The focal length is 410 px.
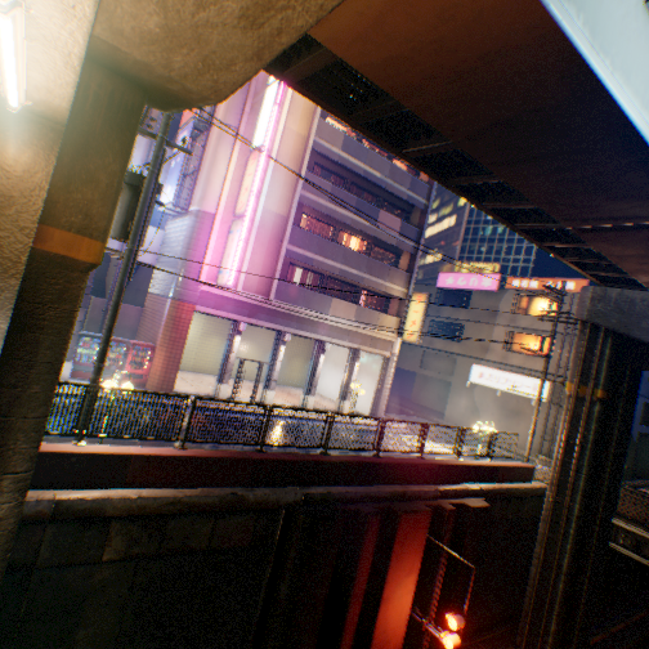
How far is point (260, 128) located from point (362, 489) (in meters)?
16.9

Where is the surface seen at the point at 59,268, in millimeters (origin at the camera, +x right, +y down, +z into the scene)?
(-3775, -806, 5659)

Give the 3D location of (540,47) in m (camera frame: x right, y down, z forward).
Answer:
(2.13, -2.76, 4.07)

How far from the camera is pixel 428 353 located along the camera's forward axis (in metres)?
39.0

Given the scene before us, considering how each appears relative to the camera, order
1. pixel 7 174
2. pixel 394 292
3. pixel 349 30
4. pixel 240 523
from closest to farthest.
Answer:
pixel 349 30 < pixel 7 174 < pixel 240 523 < pixel 394 292

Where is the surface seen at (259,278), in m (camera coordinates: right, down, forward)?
(-3.54, -2.50, 21.86)

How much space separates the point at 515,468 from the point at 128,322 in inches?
825

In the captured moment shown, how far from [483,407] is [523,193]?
95.0 feet

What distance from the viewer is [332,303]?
975 inches

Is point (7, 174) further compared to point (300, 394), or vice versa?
point (300, 394)

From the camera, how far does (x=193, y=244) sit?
1972 cm

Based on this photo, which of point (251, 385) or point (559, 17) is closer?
point (559, 17)

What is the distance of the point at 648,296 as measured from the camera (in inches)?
640

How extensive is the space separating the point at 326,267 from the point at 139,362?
448 inches

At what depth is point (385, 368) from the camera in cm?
2856

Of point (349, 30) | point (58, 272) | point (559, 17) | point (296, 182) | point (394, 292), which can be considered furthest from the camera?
point (394, 292)

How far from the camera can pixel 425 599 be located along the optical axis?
14070 mm

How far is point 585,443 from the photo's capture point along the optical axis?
690 inches

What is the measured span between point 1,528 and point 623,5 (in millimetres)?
10062

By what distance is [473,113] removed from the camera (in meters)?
5.39

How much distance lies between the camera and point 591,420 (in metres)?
17.5

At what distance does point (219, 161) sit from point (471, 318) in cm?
2505

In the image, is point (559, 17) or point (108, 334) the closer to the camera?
point (559, 17)
